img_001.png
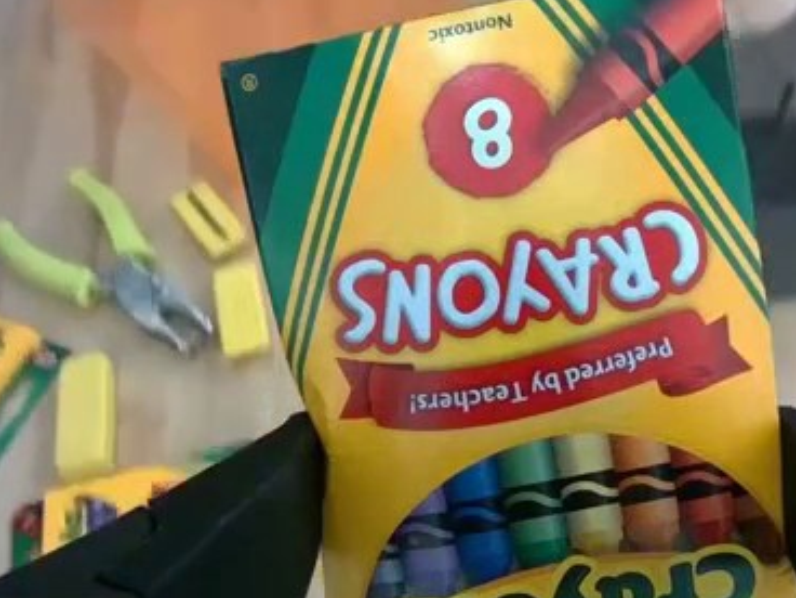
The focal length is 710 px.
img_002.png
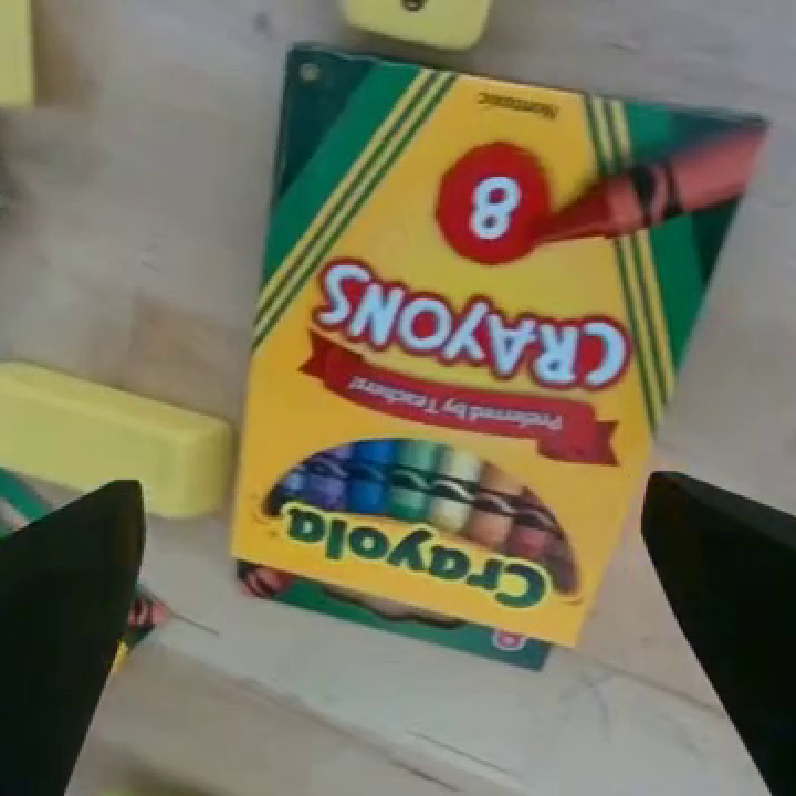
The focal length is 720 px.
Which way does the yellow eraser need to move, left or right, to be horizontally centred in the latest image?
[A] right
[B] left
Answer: A
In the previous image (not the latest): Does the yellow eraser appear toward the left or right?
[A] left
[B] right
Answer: A
